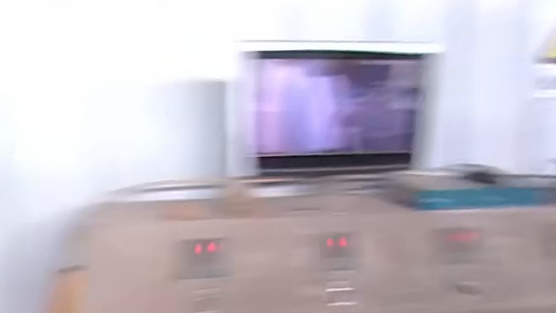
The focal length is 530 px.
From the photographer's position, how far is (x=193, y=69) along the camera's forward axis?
1.807 m

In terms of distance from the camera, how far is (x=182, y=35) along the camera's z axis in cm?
188.5

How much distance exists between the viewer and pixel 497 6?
4.120 ft

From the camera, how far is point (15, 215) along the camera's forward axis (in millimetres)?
1693

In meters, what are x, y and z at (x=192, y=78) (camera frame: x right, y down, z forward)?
(-0.294, -0.268, 1.802)

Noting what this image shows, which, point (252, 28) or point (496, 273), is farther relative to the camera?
point (252, 28)

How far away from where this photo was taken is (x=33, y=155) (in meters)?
1.674

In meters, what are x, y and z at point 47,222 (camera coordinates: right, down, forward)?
(-0.749, 0.213, 1.710)

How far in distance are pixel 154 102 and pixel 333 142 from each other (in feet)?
3.017

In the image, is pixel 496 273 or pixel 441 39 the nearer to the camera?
pixel 496 273

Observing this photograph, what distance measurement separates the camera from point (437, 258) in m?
1.053

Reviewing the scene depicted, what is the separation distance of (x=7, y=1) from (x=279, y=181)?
3.475 ft

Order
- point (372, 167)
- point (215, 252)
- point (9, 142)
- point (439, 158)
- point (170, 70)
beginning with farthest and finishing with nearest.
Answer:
point (170, 70) > point (9, 142) > point (439, 158) > point (372, 167) > point (215, 252)

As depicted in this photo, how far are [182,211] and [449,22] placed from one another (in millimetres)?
840

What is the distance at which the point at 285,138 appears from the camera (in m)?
1.030

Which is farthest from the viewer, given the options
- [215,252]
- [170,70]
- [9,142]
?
[170,70]

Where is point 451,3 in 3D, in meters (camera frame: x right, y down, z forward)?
(0.446, -0.395, 1.357)

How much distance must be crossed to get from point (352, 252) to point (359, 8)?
88.1 centimetres

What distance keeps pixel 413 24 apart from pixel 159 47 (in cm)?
88.4

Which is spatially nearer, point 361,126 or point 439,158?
point 361,126

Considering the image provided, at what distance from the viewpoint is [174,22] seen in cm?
186.8

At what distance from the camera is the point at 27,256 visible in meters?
1.699

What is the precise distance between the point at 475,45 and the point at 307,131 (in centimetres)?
55.1
